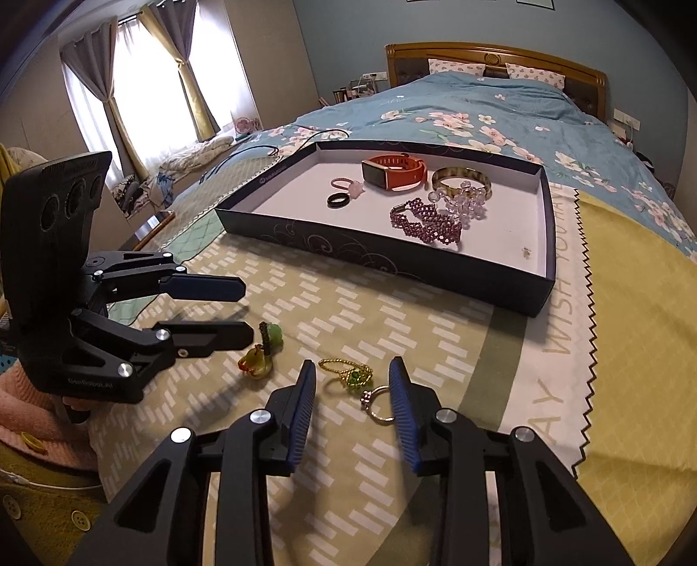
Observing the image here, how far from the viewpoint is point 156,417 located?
0.13 m

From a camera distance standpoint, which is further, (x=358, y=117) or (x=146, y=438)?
(x=358, y=117)

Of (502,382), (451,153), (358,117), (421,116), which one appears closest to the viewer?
(502,382)

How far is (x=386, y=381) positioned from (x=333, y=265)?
9.7 cm

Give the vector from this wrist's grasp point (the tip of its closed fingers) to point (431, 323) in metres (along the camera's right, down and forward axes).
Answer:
(0.045, -0.024, 0.017)

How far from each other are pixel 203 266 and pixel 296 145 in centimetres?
74.0

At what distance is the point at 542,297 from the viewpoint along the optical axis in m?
0.12

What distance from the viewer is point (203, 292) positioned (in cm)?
16.0

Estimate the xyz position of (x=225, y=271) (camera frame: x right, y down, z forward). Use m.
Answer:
(-0.110, -0.026, 0.217)

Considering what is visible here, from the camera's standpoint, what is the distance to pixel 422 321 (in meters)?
0.15

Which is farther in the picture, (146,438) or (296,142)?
(296,142)

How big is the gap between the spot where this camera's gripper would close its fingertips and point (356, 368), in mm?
6

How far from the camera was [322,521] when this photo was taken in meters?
0.09

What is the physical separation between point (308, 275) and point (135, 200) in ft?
6.98

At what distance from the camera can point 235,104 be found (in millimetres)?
1898

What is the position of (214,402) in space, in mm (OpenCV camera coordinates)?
(-80, 60, 137)

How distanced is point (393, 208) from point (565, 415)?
20.1 centimetres

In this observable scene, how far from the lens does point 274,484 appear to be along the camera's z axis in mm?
102

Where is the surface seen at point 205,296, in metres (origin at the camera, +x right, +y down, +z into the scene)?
(-0.098, -0.004, 0.162)

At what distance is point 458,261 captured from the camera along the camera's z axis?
0.14 meters

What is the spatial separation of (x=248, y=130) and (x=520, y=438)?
2759 millimetres

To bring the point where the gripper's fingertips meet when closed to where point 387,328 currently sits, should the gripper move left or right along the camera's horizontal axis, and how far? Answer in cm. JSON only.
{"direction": "right", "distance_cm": 2.0}

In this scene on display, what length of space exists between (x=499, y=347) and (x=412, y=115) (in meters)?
0.73

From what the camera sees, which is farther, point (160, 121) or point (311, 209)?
point (160, 121)

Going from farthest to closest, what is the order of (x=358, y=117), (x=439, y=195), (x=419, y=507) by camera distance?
(x=358, y=117) → (x=439, y=195) → (x=419, y=507)

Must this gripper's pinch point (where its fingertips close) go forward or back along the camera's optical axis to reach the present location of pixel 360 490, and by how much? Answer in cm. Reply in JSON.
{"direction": "back", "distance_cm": 3.3}

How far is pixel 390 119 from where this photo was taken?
2.081 ft
